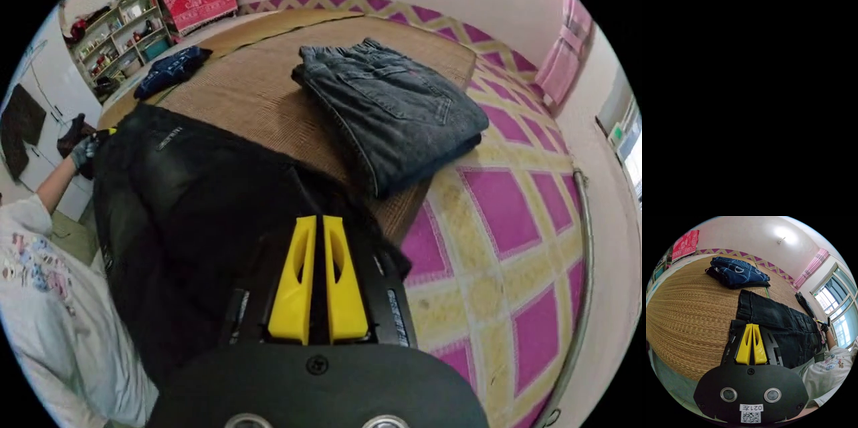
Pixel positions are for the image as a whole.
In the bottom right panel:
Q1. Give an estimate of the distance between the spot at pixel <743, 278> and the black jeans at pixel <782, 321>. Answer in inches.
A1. 12 in

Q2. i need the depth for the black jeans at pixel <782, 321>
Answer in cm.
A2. 32 cm

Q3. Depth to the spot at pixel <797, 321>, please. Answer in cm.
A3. 42 cm

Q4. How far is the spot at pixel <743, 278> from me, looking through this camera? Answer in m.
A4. 0.26 m

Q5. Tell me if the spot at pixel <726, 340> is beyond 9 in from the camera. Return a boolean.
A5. false

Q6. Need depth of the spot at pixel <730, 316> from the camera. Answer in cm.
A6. 21 cm

